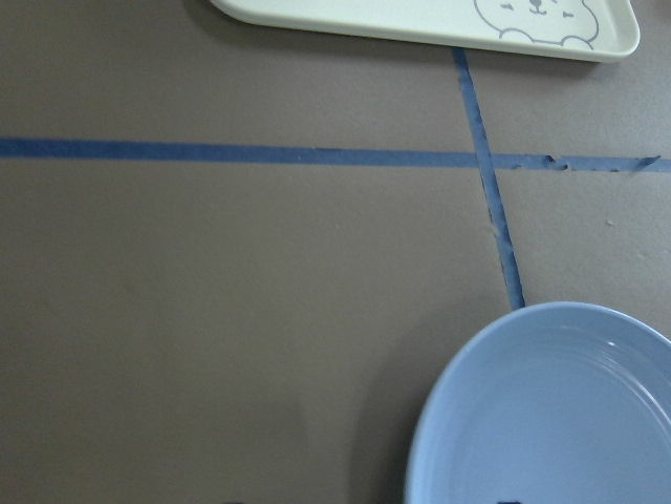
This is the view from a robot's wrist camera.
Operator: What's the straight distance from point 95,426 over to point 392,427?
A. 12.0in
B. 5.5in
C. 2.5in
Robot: B
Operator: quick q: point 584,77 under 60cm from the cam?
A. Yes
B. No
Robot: A
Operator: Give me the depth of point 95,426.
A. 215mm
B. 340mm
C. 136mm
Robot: A
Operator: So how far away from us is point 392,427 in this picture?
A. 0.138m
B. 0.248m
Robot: B
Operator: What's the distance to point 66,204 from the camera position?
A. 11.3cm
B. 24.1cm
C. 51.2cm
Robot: B
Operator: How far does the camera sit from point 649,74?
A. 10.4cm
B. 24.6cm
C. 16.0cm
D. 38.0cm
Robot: D
